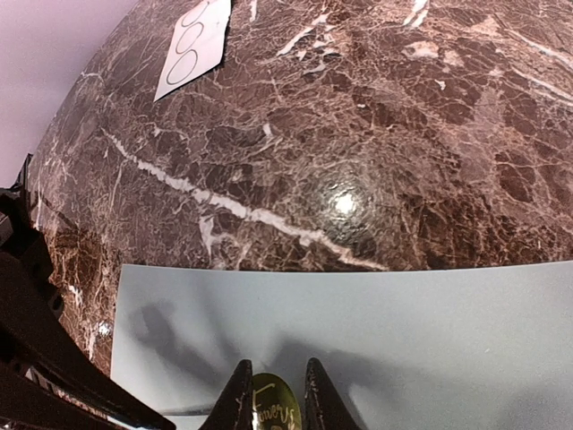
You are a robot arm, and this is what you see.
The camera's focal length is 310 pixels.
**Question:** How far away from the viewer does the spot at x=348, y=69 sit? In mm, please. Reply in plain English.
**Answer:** It's about 130 mm away.

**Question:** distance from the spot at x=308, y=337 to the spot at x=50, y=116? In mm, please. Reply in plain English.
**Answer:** They're about 574 mm apart.

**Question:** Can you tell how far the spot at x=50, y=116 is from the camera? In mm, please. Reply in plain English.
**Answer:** Its depth is about 426 mm.

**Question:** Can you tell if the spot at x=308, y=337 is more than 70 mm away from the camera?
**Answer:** yep

